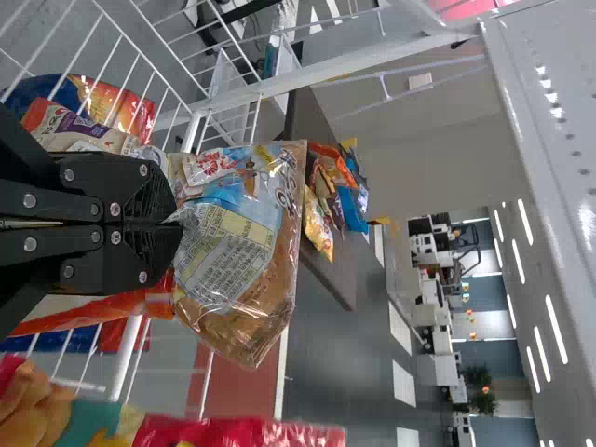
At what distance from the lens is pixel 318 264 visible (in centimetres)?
127.5

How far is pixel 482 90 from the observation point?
1668mm

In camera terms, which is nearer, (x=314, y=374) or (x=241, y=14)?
(x=241, y=14)

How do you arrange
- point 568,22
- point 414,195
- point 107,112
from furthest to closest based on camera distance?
point 414,195
point 107,112
point 568,22

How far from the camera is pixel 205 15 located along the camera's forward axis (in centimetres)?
223.1

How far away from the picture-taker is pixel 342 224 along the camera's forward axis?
1352 millimetres

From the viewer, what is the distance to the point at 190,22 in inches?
85.51

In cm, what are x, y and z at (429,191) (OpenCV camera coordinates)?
(72.5, -17.1, 208.4)

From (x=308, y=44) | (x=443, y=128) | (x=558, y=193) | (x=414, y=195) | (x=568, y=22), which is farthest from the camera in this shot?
(x=308, y=44)

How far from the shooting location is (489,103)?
1.640 meters

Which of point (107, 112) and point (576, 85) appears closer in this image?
point (576, 85)

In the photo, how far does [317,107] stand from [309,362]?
2.103 meters

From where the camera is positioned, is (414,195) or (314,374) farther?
(314,374)

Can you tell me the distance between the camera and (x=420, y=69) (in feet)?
5.919

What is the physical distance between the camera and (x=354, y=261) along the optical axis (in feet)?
5.389

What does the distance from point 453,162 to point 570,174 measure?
175.7cm

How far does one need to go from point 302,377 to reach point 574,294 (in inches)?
109.71

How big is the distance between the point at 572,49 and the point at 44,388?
0.457 metres

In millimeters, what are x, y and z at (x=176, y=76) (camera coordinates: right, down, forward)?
(-696, -803, 2021)

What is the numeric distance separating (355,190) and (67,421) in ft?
4.625

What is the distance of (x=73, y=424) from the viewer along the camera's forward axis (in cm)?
20.6

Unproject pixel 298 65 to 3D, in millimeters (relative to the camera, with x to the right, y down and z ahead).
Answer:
(-23, -953, 2233)

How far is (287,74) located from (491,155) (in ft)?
5.488
